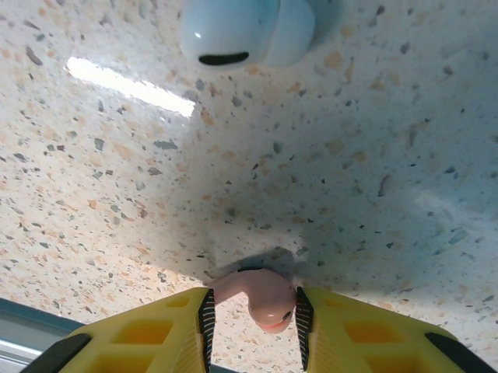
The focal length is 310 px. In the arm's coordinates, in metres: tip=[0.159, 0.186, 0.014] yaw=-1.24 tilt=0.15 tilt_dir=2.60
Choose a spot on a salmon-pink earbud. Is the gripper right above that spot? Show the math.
Salmon-pink earbud: at (260, 295)
Going straight down, the gripper lands at: (254, 302)
Offset right in the picture ≈ 0.002 m
Offset up in the picture ≈ 0.005 m
Picture right, in the arm's axes = (cos(yaw), sin(yaw)) = (cos(-1.24), sin(-1.24)) = (0.325, -0.946)
Picture up, in the arm's axes = (-sin(yaw), cos(yaw)) = (0.946, 0.325)
Move = offset right × picture right + offset up × picture up = 0.002 × (0.325, -0.946) + 0.005 × (0.946, 0.325) = (0.005, 0.000) m
Goal = tip + move = (0.159, 0.186) + (0.005, 0.000) = (0.164, 0.186) m
Distance to move = √(0.005² + 0.000²) = 0.005 m
Lined up (within 0.02 m)? 0.005 < 0.02, so yes
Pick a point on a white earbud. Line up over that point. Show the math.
White earbud: at (246, 31)
Going straight down, the gripper lands at: (254, 302)
Offset right in the picture ≈ 0.000 m
Offset up in the picture ≈ 0.074 m
Picture right, in the arm's axes = (cos(yaw), sin(yaw)) = (cos(-1.24), sin(-1.24)) = (0.325, -0.946)
Picture up, in the arm's axes = (-sin(yaw), cos(yaw)) = (0.946, 0.325)
Move = offset right × picture right + offset up × picture up = 0.000 × (0.325, -0.946) + 0.074 × (0.946, 0.325) = (0.070, 0.024) m
Goal = tip + move = (0.159, 0.186) + (0.070, 0.024) = (0.229, 0.210) m
Distance to move = √(0.070² + 0.024²) = 0.074 m
Lined up already (within 0.02 m)? 0.074 ≥ 0.02, so no
